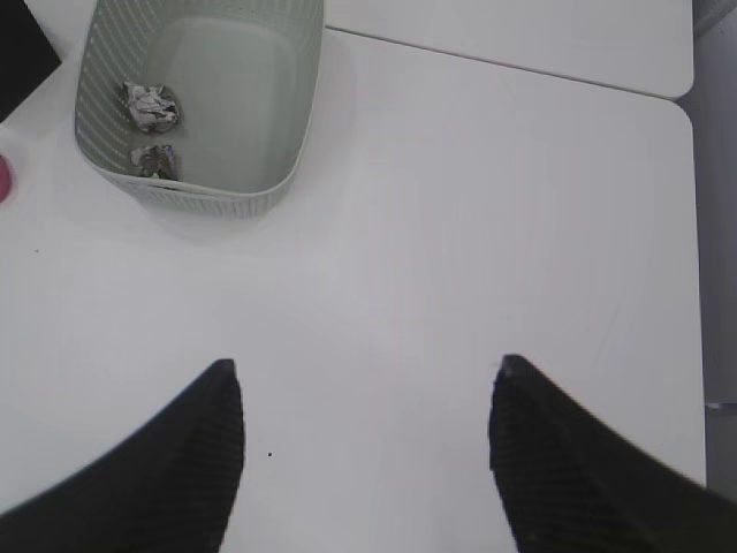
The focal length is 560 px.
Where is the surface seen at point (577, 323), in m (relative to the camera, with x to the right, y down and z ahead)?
(0.179, 0.059, 0.490)

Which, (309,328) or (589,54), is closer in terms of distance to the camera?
(309,328)

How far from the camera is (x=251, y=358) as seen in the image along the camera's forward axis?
441 millimetres

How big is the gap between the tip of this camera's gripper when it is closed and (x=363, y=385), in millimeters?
337

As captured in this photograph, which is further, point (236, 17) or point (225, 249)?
point (236, 17)

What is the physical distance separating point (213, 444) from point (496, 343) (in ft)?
1.323

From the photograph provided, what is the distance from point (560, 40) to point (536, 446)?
0.546 m

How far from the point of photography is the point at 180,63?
488mm

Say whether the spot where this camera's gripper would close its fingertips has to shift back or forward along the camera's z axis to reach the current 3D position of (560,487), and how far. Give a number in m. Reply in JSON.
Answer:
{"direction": "back", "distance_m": 0.038}

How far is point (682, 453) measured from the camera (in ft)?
1.566

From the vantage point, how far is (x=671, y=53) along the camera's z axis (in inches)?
22.59

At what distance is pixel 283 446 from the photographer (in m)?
0.429

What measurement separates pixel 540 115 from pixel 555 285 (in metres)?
0.162

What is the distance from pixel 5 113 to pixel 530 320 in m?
0.459

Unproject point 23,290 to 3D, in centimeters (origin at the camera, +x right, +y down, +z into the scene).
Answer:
(-25.9, 2.7, 42.6)

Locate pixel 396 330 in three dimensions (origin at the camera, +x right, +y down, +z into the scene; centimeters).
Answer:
(2.2, 6.2, 46.4)

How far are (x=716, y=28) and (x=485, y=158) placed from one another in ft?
1.016

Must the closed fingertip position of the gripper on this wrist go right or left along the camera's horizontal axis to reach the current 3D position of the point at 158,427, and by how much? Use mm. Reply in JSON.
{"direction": "left", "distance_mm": 32}

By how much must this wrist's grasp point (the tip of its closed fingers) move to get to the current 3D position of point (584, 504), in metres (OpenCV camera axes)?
(0.029, 0.007, -0.047)

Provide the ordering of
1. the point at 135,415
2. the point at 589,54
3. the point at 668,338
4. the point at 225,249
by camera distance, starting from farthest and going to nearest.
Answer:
1. the point at 589,54
2. the point at 668,338
3. the point at 225,249
4. the point at 135,415

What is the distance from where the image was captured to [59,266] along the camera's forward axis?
1.426 ft

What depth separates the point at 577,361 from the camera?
482mm

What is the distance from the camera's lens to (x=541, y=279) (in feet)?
1.624

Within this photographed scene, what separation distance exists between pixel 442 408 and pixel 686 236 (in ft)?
0.929

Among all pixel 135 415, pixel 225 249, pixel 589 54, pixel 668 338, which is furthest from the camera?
pixel 589 54

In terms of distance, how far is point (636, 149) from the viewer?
1.778 ft

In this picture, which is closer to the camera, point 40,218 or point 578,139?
point 40,218
